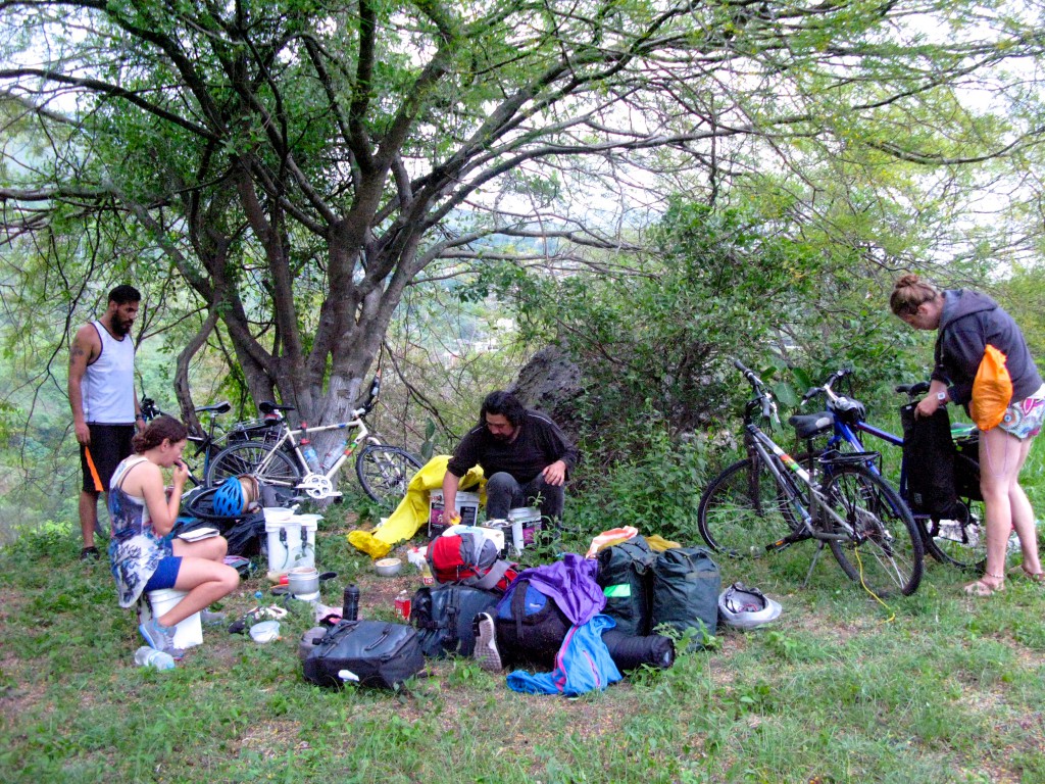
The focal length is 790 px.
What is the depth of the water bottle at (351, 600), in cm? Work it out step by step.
Opposite edges: (352, 584), (350, 621)
Actual size ≈ 17.7 cm
Apparent size = √((352 − 350)² + (621 − 584)²) = 37 px
Distance = focal length × actual size / apparent size = 790 × 17.7 / 37 = 377.9 cm
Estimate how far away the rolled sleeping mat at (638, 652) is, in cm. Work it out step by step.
Opposite edges: (608, 651), (674, 645)
Actual size ≈ 28.4 cm
Apparent size = √((674 − 608)² + (651 − 645)²) = 66 px
Distance = focal length × actual size / apparent size = 790 × 28.4 / 66 = 339.9 cm
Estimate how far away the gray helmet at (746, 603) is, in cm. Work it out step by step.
Opposite edges: (718, 607), (782, 607)
Actual size ≈ 31.2 cm
Apparent size = 782 − 718 = 64 px
Distance = focal length × actual size / apparent size = 790 × 31.2 / 64 = 385.1 cm
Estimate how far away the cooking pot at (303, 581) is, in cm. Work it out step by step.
Opposite edges: (288, 581), (319, 581)
Actual size ≈ 17.7 cm
Apparent size = 319 − 288 = 31 px
Distance = focal length × actual size / apparent size = 790 × 17.7 / 31 = 451.1 cm
